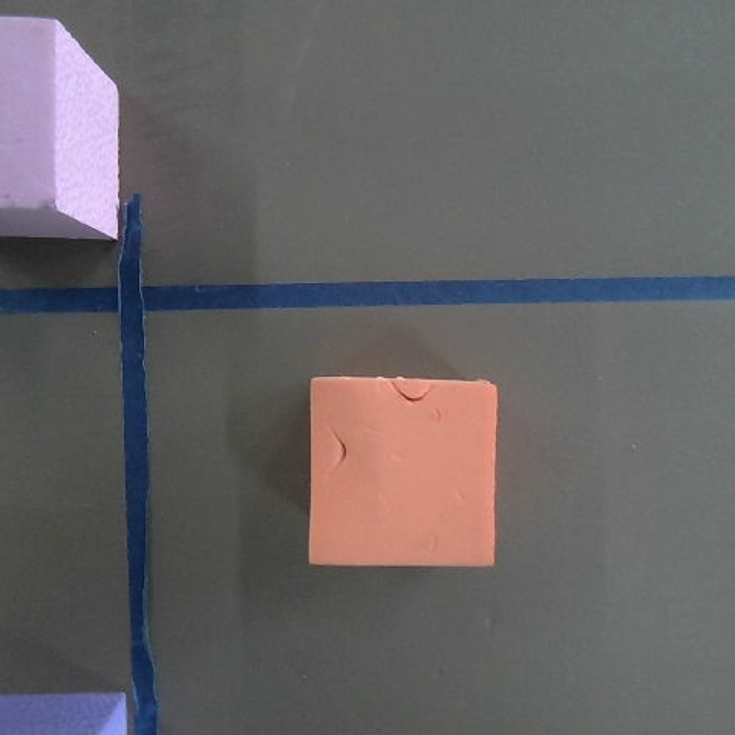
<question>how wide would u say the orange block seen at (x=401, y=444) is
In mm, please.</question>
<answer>59 mm</answer>
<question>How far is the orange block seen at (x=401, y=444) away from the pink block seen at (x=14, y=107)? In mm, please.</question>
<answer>159 mm</answer>
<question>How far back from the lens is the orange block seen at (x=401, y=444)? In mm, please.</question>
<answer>229 mm</answer>
